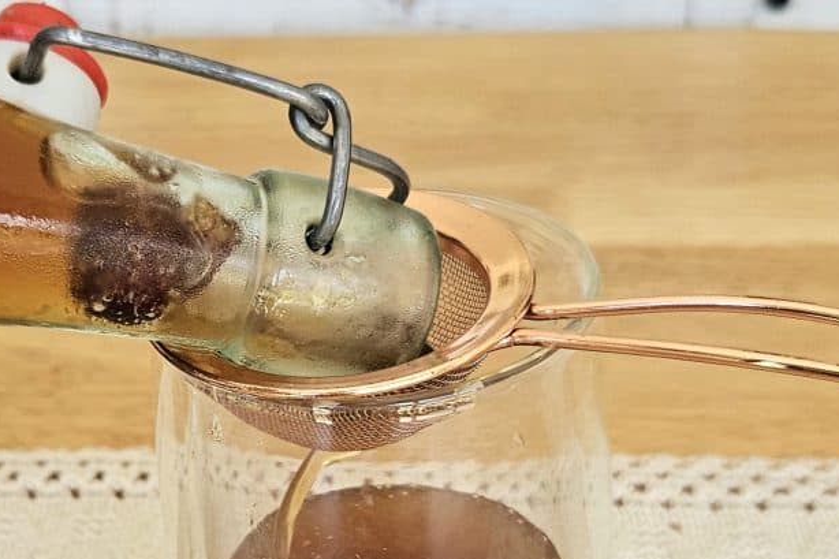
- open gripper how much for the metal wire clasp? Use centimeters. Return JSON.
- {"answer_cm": 2.7}
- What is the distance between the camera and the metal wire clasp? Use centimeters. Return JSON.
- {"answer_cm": 30.0}
